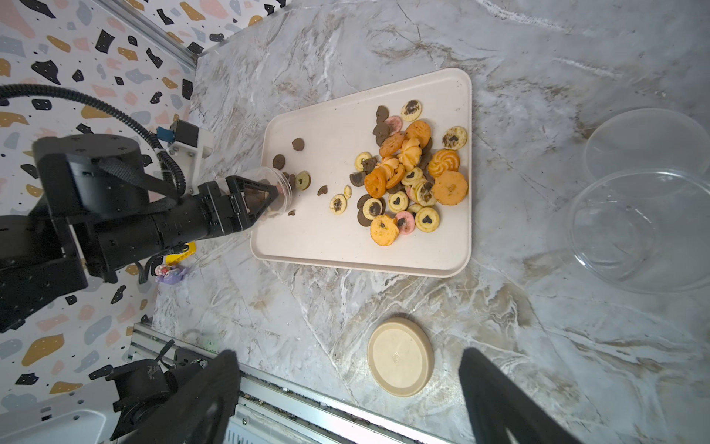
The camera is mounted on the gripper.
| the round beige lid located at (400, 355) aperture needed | 84 millimeters |
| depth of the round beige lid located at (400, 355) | 305 millimeters |
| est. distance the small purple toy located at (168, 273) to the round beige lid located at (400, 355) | 544 millimeters |
